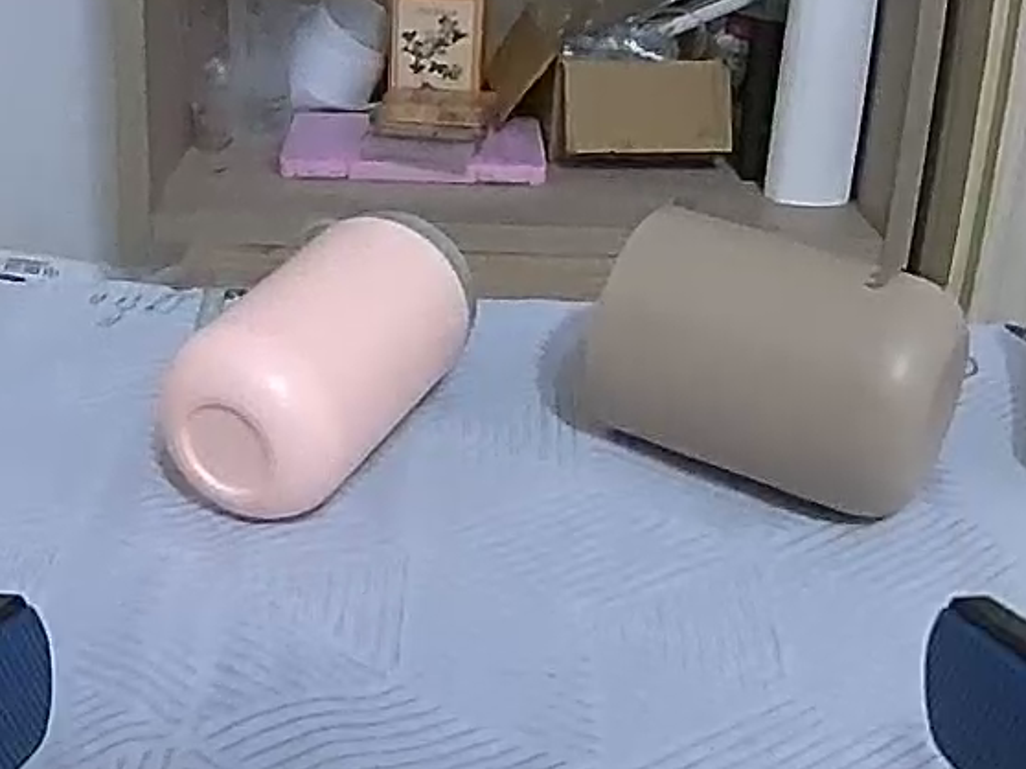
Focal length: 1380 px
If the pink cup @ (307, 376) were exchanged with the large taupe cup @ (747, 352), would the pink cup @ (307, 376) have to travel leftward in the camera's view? no
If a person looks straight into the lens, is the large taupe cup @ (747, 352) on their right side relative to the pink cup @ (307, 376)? no
